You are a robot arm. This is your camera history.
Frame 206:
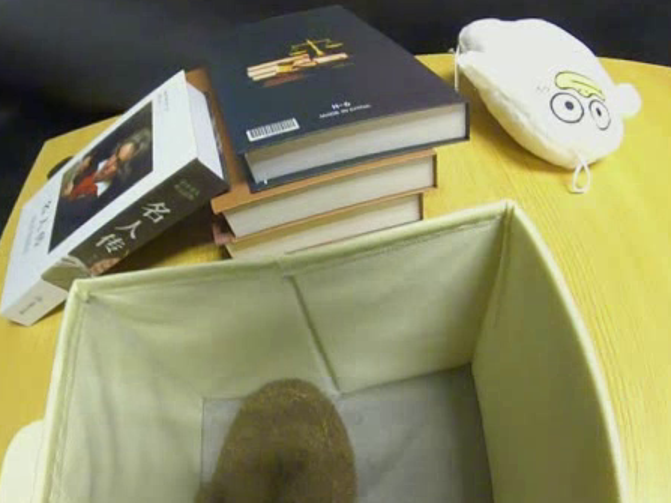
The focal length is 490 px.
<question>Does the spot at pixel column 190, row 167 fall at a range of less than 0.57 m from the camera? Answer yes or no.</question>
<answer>Yes.</answer>
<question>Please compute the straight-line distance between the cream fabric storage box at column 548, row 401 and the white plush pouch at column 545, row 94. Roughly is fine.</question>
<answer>Approx. 0.33 m.</answer>
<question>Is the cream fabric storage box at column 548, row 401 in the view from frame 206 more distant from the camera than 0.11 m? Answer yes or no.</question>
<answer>Yes.</answer>
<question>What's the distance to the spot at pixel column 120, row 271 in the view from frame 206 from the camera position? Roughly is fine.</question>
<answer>Approx. 0.42 m.</answer>
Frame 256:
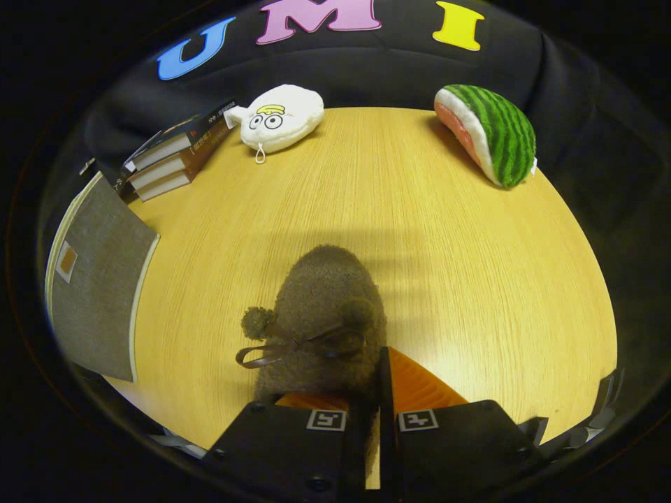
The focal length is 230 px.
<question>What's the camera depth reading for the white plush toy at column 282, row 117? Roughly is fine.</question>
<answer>Approx. 0.32 m.</answer>
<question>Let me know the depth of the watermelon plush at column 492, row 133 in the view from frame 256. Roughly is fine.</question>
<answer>Approx. 0.22 m.</answer>
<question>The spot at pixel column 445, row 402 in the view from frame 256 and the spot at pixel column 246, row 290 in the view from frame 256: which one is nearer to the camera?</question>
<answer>The spot at pixel column 445, row 402 in the view from frame 256.</answer>
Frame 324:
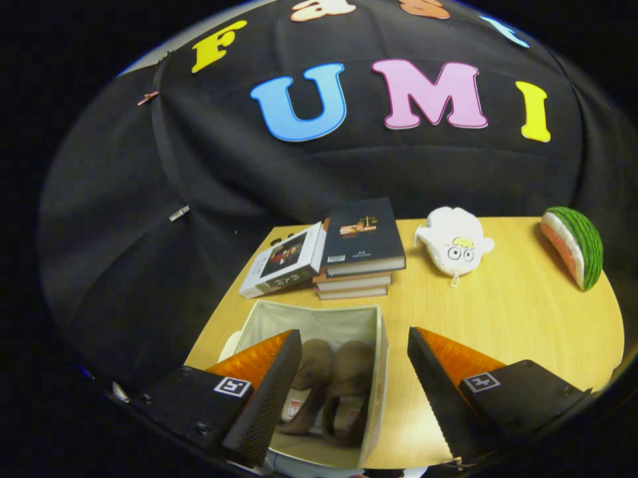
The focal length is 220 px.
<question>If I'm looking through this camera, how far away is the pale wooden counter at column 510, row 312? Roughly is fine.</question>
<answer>Approx. 0.30 m.</answer>
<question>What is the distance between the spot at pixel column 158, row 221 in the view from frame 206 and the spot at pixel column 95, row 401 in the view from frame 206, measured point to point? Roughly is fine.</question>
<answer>Approx. 0.21 m.</answer>
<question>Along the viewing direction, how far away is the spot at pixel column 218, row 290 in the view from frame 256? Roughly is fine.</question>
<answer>Approx. 0.23 m.</answer>
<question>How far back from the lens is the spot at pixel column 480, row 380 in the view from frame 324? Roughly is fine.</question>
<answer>Approx. 0.05 m.</answer>
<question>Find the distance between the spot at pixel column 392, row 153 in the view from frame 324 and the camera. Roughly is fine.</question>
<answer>Approx. 0.63 m.</answer>
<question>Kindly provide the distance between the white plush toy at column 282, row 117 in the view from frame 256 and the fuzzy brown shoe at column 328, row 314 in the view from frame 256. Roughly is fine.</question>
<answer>Approx. 0.37 m.</answer>
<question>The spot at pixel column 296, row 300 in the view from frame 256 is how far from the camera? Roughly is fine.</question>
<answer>Approx. 0.15 m.</answer>
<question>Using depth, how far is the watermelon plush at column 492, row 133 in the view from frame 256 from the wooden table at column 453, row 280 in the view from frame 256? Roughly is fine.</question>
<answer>Approx. 0.24 m.</answer>
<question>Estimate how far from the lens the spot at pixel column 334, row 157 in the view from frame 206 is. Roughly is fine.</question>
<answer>Approx. 0.34 m.</answer>
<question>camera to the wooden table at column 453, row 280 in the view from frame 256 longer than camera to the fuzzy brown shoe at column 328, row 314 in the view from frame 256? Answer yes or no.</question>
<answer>Yes.</answer>
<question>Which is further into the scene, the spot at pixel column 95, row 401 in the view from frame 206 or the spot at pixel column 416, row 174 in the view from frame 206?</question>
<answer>The spot at pixel column 416, row 174 in the view from frame 206.</answer>
